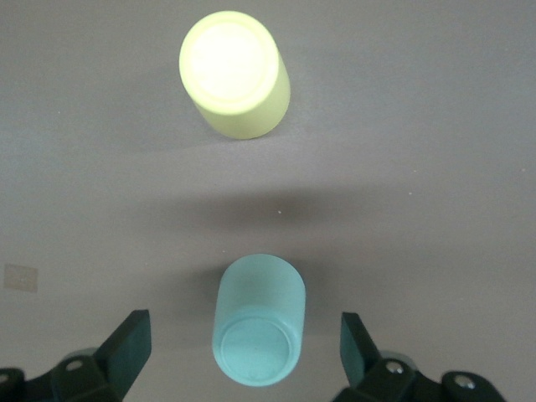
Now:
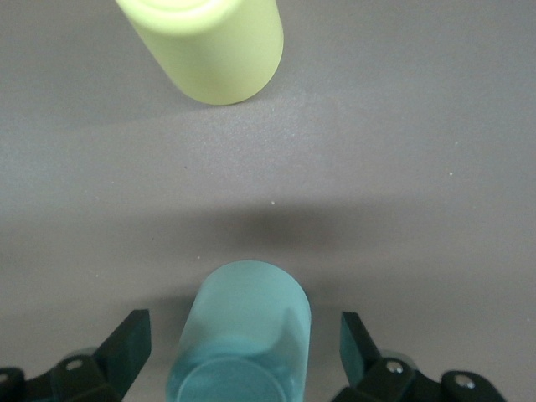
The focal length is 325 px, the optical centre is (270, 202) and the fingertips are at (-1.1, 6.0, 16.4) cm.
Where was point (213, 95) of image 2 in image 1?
[238, 135]
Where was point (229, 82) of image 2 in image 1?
[252, 129]
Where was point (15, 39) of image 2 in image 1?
[87, 85]
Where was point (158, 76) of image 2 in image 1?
[195, 116]
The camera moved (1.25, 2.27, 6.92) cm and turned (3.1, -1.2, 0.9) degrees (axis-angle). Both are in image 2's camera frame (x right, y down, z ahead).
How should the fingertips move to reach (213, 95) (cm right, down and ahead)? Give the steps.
In image 1: (238, 135)
Lens distortion: small
With the camera's turn undone = (238, 135) rotated by (-3.1, 1.2, -0.9) degrees = (244, 154)
Shift in y = 154 - 95 = 59 px
Pixels from centre = 154 - 202 = -48 px
Depth = (focal length × move down - pixels from centre × move ahead) / shift = (325 × 2.27 - (-48) × 6.92) / 59 = (737.75 - (-332.16)) / 59 = 1069.91 / 59 = 18.1 cm
Right of the camera = (x - centre x) × depth / focal length = (213 - 270) × 18.1 / 325 = -3.2 cm
Down from the camera = (y - centre y) × depth / focal length = (95 - 202) × 18.1 / 325 = -6.0 cm
Offset = (right, down, depth) - fingertips = (-3.2, -6.0, 18.1) - (-1.1, 6.0, 16.4) = (-2.1, -12.0, 1.7) cm
Between the fingers? no
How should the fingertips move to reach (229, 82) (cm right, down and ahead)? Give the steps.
In image 1: (252, 129)
Lens distortion: small
With the camera's turn undone = (252, 129) rotated by (-3.1, 1.2, -0.9) degrees = (258, 148)
Shift in y = 148 - 82 = 66 px
Pixels from centre = 148 - 202 = -54 px
Depth = (focal length × move down - pixels from centre × move ahead) / shift = (325 × 2.27 - (-54) × 6.92) / 66 = (737.75 - (-373.68)) / 66 = 1111.43 / 66 = 16.8 cm
Right of the camera = (x - centre x) × depth / focal length = (229 - 270) × 16.8 / 325 = -2.1 cm
Down from the camera = (y - centre y) × depth / focal length = (82 - 202) × 16.8 / 325 = -6.2 cm
Offset = (right, down, depth) - fingertips = (-2.1, -6.2, 16.8) - (-1.1, 6.0, 16.4) = (-1.0, -12.2, 0.4) cm
Between the fingers? no
